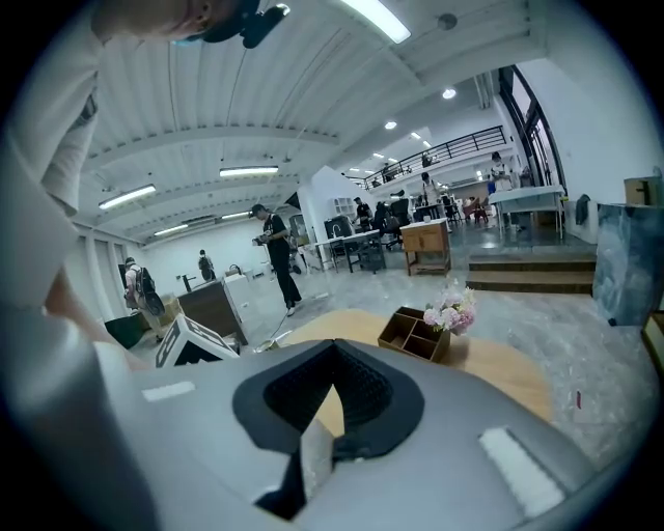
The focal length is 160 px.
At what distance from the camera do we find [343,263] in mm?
4242

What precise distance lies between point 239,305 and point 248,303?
0.186 meters

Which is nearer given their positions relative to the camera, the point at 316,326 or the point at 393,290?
the point at 316,326

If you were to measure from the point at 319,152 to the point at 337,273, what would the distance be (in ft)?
8.954

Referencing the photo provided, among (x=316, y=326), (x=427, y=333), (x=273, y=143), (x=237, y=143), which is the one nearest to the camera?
(x=427, y=333)

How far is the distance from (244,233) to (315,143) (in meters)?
3.579

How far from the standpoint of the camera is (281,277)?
2.074m

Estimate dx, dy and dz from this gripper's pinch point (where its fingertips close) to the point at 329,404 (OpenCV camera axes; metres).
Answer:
(-0.006, 0.342, 0.240)

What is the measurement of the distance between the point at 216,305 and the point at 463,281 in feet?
8.881

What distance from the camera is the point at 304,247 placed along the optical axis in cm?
428.2

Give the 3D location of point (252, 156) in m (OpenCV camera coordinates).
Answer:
(-1.568, -2.067, 2.477)

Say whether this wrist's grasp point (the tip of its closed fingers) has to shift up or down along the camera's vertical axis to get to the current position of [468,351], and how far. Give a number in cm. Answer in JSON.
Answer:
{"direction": "down", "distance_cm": 21.9}

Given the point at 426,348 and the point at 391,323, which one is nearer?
the point at 426,348

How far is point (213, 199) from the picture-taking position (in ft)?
11.611

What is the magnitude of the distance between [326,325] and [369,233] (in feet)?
7.269

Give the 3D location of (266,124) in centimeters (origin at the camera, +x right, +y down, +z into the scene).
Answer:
(-102.1, -208.3, 179.2)

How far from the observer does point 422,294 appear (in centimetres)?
163.4

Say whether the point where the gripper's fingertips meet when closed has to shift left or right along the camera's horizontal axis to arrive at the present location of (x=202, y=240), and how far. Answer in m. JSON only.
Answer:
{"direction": "left", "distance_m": 4.063}

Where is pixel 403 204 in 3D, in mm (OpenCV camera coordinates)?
(1416, -1195, 2949)

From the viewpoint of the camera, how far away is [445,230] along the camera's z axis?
1.793 meters

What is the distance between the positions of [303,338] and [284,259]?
1509mm

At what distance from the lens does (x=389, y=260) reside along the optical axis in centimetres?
285.0

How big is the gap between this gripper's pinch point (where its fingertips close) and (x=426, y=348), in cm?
44.2

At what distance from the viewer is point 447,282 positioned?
167.3cm

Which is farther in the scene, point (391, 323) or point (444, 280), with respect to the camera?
point (444, 280)

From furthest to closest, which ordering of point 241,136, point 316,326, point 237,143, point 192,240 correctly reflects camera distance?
point 192,240
point 237,143
point 241,136
point 316,326

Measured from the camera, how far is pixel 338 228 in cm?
394.4
